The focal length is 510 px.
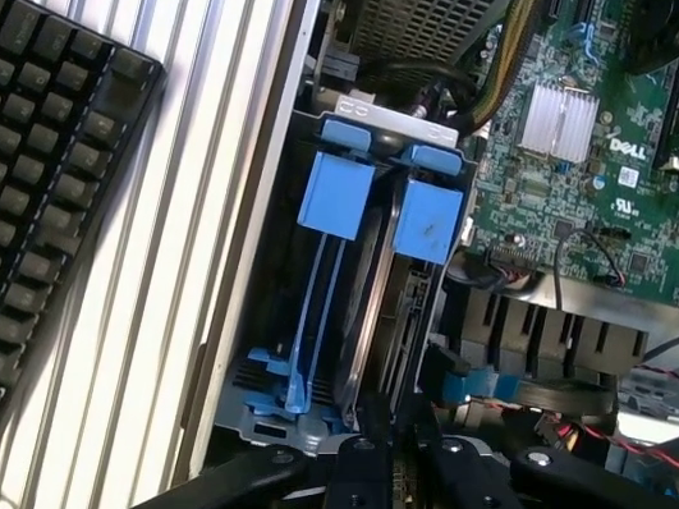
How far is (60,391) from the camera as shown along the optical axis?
0.330 metres

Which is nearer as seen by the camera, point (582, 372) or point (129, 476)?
point (582, 372)

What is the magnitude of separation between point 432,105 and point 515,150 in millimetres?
61

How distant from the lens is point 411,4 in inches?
7.85

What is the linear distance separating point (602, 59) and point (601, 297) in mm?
159

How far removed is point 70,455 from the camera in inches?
13.09

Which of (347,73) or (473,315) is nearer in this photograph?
(347,73)

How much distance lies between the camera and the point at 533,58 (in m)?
0.318

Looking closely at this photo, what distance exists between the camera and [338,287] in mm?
214

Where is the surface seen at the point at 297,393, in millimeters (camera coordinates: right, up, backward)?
(-16, -54, -195)

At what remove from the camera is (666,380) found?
312 millimetres

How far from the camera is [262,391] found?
0.209 meters

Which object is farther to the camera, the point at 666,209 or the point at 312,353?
the point at 666,209

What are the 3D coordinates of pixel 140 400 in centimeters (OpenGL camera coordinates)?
(-13.2, -9.7, -33.6)

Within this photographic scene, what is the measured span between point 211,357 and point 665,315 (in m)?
0.325

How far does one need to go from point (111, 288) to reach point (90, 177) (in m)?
0.075

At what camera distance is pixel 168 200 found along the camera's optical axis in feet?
1.089

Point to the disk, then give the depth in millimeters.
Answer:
(379,326), 186 millimeters
